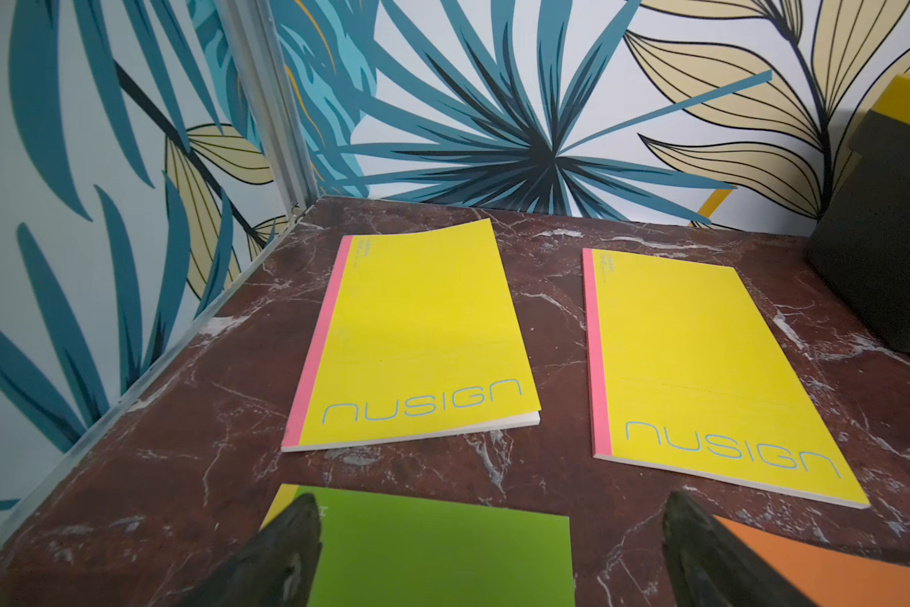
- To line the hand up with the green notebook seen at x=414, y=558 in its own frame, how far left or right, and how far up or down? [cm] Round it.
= left 3; down 8
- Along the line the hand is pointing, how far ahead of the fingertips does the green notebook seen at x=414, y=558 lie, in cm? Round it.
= 3
